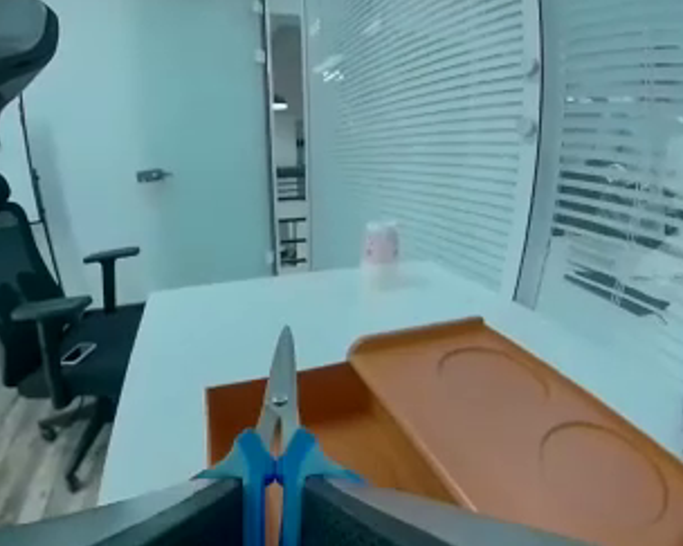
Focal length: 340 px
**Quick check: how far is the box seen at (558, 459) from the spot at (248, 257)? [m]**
2.326

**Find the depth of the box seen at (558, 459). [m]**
0.175

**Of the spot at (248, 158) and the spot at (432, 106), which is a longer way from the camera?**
spot at (248, 158)

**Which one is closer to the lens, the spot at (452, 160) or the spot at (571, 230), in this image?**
spot at (571, 230)

